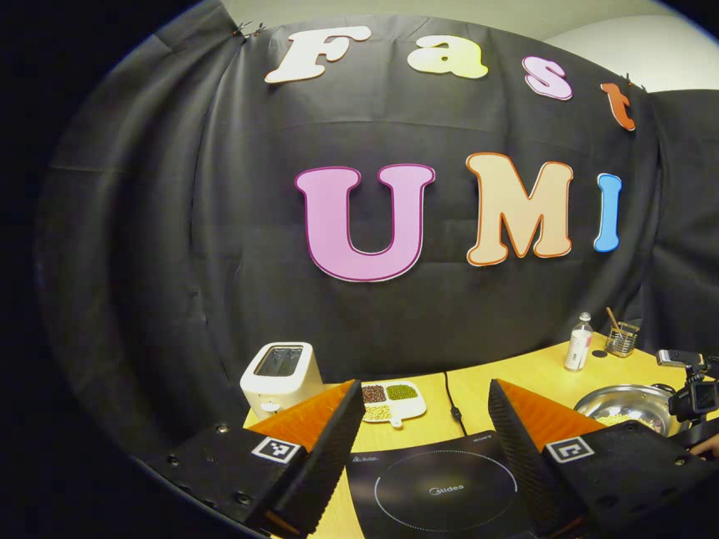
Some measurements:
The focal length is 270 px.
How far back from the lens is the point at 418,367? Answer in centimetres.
66.3 centimetres
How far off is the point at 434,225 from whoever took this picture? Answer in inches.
21.9 inches
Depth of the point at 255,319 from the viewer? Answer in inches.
24.6 inches
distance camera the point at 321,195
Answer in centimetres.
55.2 centimetres
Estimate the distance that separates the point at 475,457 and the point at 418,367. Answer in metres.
0.383 metres
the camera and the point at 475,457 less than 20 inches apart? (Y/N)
Y
